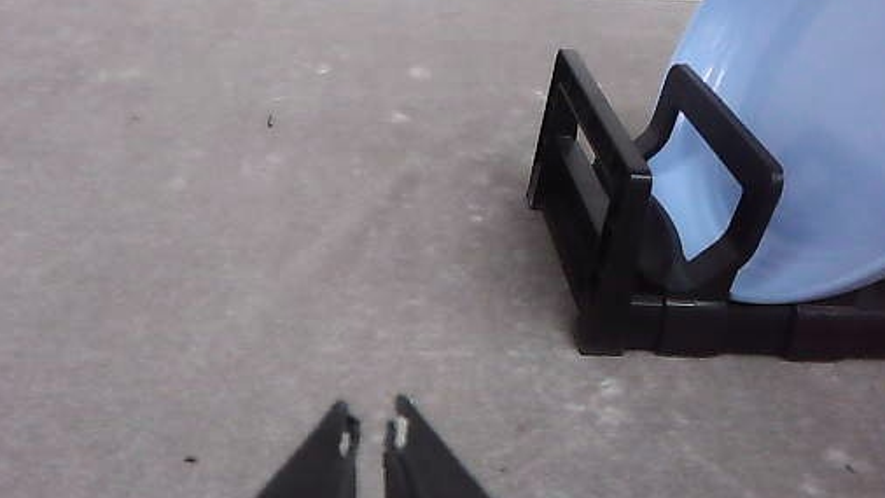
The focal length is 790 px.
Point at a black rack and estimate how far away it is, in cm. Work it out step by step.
Location: (642, 297)
Edges: (716, 353), (723, 103)
Size in pixels = √((723 − 716)² + (353 − 103)²) = 250 px
Actual size ≈ 9.9 cm
Depth = focal length × actual size ÷ size in pixels = 790 × 9.9 ÷ 250 = 31.3 cm
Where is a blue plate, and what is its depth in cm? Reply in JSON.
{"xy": [798, 30], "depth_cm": 36.0}
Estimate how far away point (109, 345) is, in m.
0.296
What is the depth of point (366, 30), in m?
0.605
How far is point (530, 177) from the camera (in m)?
0.406
